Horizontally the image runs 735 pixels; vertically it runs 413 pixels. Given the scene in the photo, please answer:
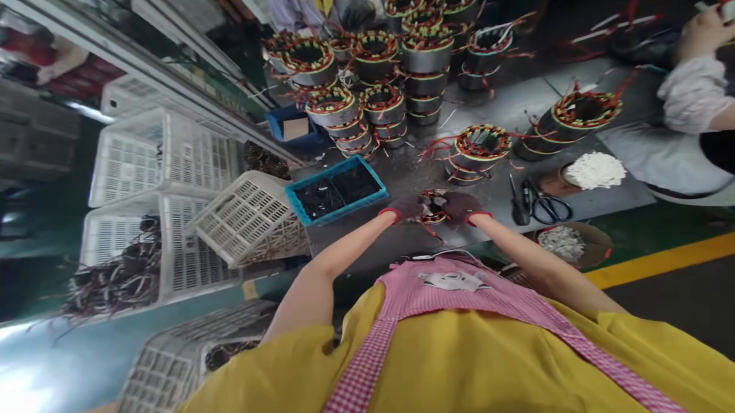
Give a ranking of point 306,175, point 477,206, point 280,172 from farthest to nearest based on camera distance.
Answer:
1. point 280,172
2. point 306,175
3. point 477,206

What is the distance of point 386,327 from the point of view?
21.4cm

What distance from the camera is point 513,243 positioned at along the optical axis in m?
0.341

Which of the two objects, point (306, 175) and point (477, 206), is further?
point (306, 175)

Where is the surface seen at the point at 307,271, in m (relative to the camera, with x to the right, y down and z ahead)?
(-0.096, 0.140, 0.338)

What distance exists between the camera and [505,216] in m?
0.553

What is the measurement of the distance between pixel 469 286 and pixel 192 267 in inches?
46.88

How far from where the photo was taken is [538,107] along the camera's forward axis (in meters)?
0.567

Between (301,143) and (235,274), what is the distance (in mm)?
1015

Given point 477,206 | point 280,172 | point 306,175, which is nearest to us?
point 477,206

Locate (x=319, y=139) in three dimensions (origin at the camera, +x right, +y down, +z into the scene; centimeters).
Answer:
(-15.8, -29.8, 67.2)

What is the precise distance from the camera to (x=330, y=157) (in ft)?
2.414

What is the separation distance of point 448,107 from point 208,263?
1.401 m

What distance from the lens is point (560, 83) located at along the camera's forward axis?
55.6 centimetres

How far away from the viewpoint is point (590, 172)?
384mm

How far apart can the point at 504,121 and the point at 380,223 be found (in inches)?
25.14

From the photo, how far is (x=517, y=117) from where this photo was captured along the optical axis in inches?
23.34

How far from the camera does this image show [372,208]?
677mm

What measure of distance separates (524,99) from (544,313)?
2.647 feet

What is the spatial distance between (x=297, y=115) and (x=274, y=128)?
0.346ft

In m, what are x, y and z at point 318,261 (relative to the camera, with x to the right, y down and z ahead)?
(-0.084, 0.126, 0.360)
